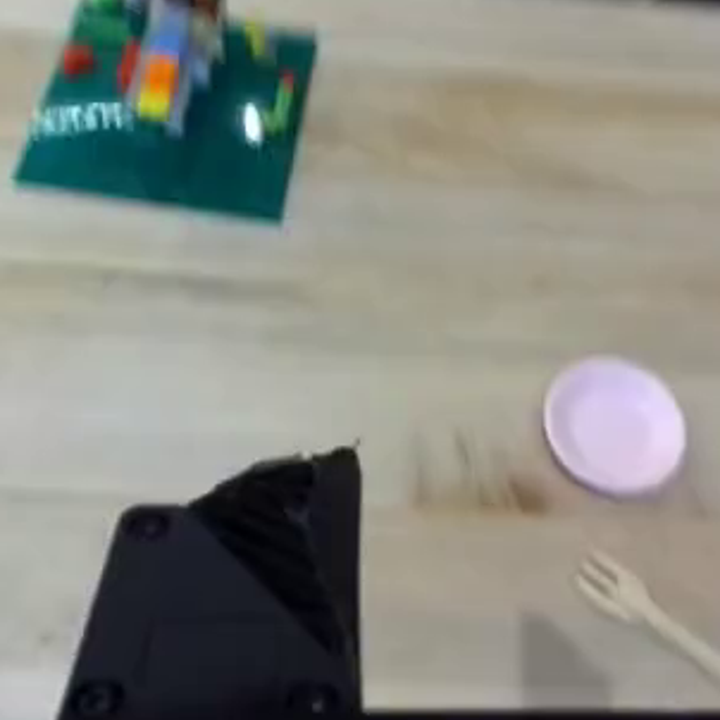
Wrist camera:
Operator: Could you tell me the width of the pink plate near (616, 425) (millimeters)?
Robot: 80 millimeters
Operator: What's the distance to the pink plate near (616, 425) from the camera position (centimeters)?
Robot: 48.3 centimeters
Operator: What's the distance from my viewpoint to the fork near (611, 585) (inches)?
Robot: 17.7 inches
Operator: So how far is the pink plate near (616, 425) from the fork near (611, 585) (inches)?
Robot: 3.5 inches
